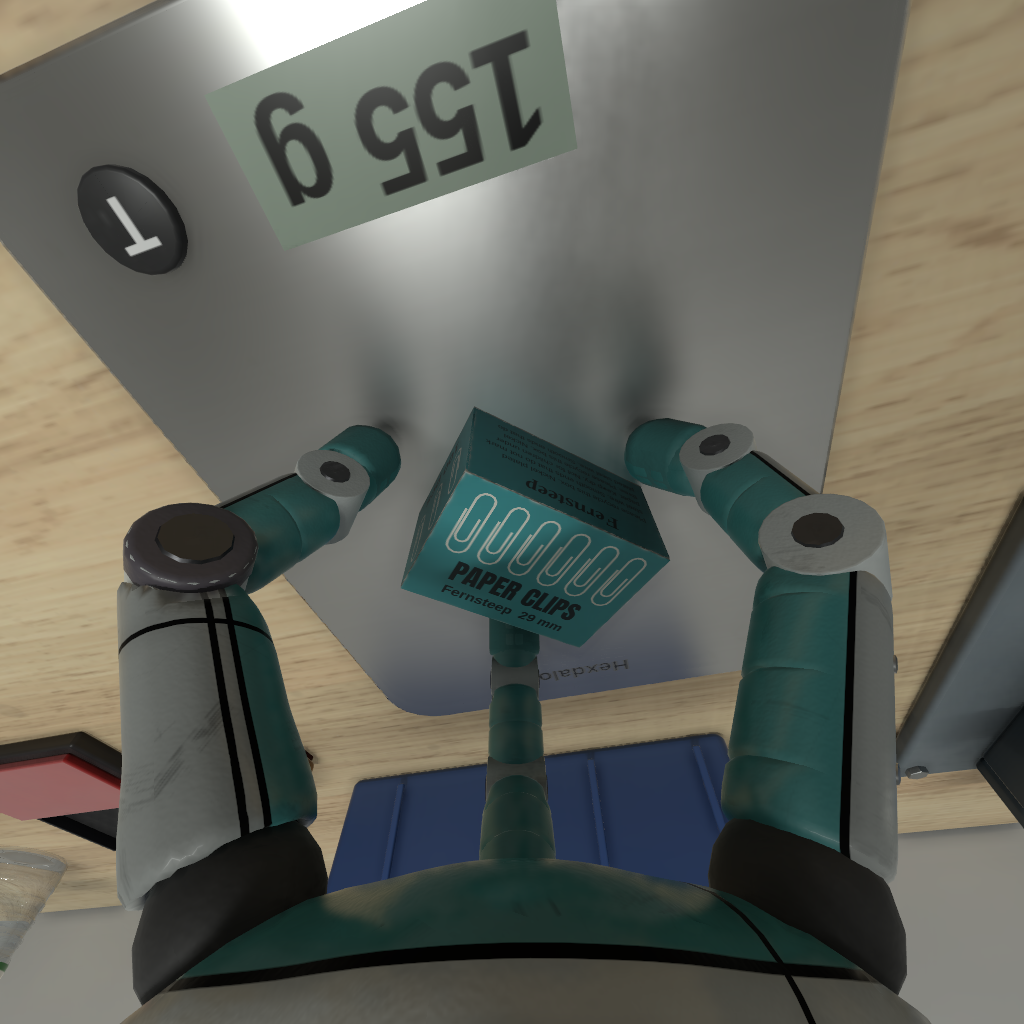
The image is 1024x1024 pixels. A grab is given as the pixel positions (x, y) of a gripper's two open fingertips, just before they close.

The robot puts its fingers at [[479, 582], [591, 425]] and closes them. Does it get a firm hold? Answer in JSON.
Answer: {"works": true}

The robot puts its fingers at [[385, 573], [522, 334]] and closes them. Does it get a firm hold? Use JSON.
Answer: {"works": true}

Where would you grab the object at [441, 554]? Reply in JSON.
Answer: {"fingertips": [[383, 504], [679, 489]]}

